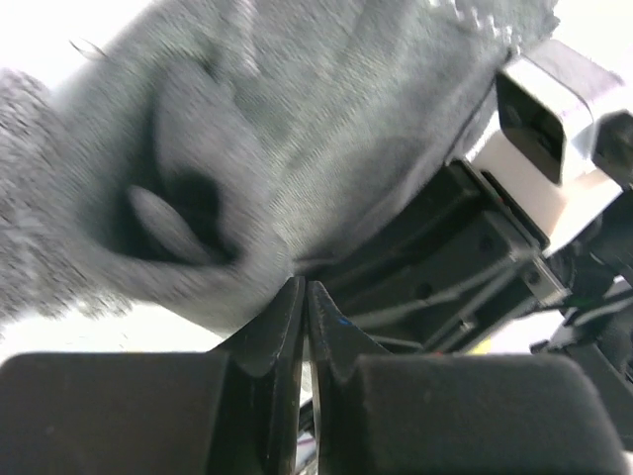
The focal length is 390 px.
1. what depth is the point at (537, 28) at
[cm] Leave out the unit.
23.7
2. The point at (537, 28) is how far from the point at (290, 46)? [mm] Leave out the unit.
201
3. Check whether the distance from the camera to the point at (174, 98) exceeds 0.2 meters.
Nope
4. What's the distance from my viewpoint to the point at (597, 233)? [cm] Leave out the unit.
20.0
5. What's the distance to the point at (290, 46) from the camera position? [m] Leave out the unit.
0.120
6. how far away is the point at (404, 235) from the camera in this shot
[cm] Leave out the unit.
18.6
